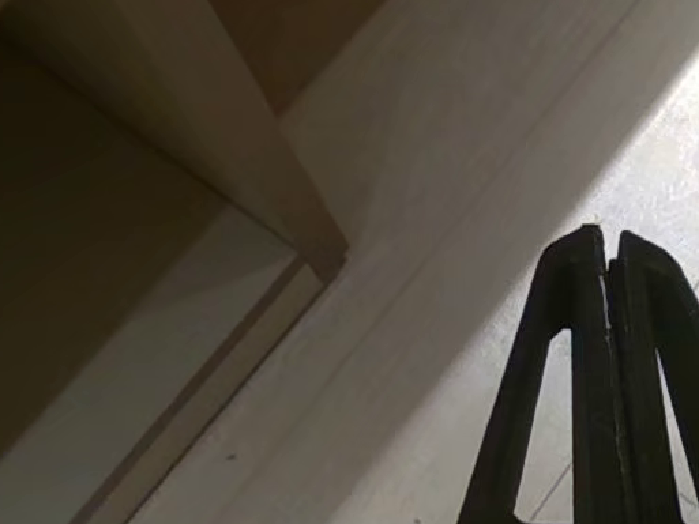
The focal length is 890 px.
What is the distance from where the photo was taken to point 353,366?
0.73m

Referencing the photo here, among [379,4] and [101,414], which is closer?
[101,414]

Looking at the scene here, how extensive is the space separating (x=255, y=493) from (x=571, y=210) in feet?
1.12

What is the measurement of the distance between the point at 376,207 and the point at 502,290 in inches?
5.22

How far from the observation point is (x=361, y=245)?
767mm

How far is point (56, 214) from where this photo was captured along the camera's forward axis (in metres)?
0.74

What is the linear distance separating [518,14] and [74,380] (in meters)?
0.49

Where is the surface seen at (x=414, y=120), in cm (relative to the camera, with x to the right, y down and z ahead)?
(6.1, -12.6, 79.9)

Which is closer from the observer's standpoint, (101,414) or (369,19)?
(101,414)

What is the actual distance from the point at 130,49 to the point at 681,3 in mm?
524

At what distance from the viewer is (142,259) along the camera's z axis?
2.347ft

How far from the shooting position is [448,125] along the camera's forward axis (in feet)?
2.59

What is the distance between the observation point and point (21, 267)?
73.2 cm

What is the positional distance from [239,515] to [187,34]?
38.8 cm

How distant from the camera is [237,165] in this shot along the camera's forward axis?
0.59 m

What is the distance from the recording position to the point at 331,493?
0.70 metres

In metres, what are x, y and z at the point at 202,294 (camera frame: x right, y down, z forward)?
(-0.105, 0.025, 0.694)

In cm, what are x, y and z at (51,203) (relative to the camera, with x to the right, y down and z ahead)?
(-22.5, -4.4, 74.8)

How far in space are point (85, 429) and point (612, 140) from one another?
478 mm

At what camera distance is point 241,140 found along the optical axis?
56.0 cm
